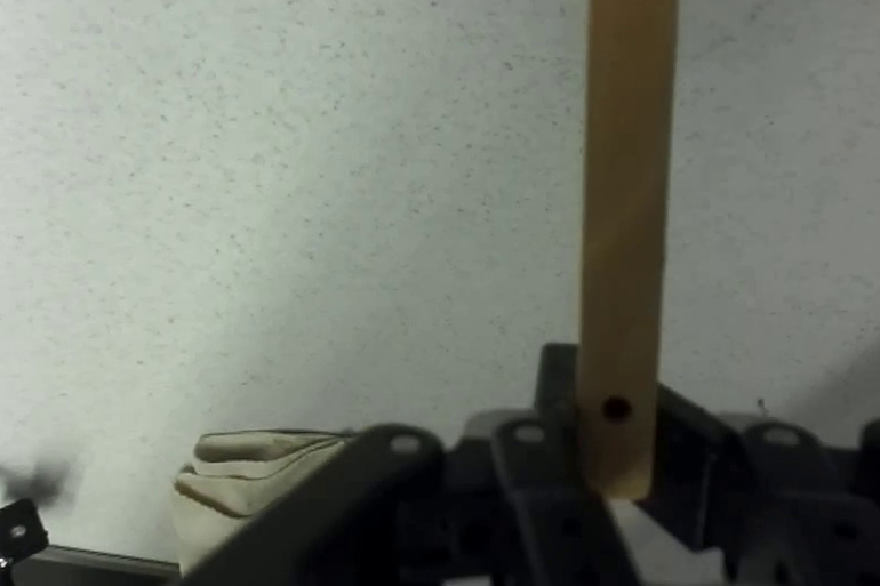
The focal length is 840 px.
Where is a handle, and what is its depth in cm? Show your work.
Pixel: (629, 165)
Opposite edges: (583, 187), (668, 190)
Apparent size = sqrt((668 - 583)^2 + (190 - 187)^2) = 85 px
Physical size ≈ 1.2 cm
Distance from the camera = focal length * physical size / apparent size = 840 * 1.2 / 85 = 11.9 cm
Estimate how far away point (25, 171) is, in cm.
35.6
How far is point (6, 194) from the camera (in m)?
0.365
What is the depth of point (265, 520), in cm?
10.5
